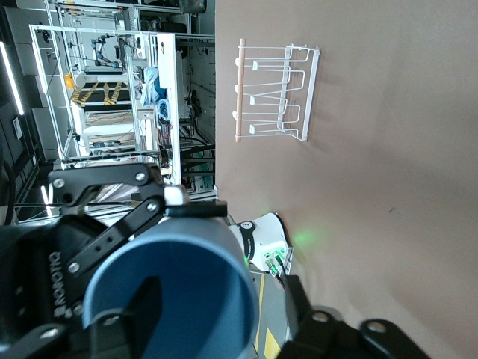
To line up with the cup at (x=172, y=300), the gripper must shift left.
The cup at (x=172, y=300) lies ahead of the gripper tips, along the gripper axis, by 13 millimeters.
